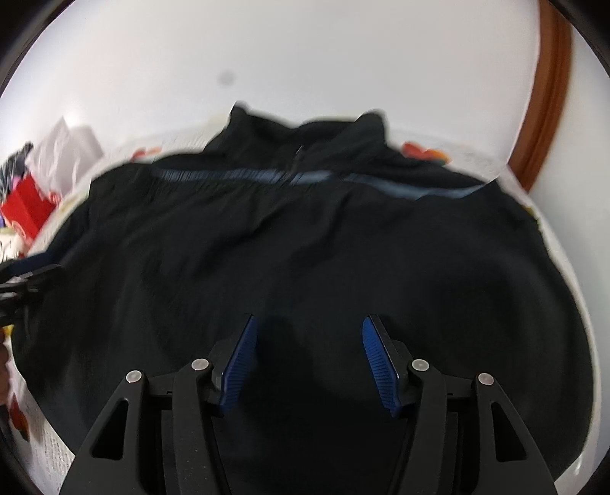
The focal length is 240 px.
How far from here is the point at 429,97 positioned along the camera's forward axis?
29.4cm

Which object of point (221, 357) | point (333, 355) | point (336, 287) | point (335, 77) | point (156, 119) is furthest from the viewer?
point (156, 119)

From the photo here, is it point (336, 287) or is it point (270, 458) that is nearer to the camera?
point (270, 458)

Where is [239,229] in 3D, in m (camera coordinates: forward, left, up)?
(0.158, 0.049, 0.021)

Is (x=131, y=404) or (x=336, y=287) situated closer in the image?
(x=131, y=404)

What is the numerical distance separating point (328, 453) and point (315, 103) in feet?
1.432

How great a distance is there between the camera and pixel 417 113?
32.4cm

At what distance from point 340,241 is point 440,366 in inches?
4.06

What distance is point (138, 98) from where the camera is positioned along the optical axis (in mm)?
294

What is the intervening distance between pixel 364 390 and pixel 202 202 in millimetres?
182

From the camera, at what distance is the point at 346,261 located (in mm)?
151

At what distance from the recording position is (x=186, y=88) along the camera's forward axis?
0.986 ft

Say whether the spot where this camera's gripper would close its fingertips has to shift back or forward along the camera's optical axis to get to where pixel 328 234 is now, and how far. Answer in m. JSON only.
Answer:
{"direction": "forward", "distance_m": 0.031}

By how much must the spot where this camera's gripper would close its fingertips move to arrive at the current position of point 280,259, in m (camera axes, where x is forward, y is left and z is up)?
(0.018, 0.019, 0.037)

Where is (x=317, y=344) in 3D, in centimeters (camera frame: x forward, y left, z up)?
(12.1, -0.4, -4.6)

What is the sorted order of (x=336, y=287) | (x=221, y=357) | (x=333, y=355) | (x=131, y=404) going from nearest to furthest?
(x=131, y=404) → (x=221, y=357) → (x=333, y=355) → (x=336, y=287)

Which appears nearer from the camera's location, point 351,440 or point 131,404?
point 131,404

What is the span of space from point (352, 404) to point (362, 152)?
8.55 inches

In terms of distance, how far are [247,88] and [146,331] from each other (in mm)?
389

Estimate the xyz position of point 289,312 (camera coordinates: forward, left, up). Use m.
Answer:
(0.131, 0.011, -0.030)

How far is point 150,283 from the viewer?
0.446ft

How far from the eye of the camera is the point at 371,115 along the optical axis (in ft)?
0.757

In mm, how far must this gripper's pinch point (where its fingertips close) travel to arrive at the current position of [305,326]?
4

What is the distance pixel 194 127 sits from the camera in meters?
0.364

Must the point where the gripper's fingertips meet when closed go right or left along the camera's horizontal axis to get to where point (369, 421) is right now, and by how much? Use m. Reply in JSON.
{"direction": "right", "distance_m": 0.029}

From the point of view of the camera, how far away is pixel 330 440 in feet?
0.301

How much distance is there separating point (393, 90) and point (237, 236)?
35.4 centimetres
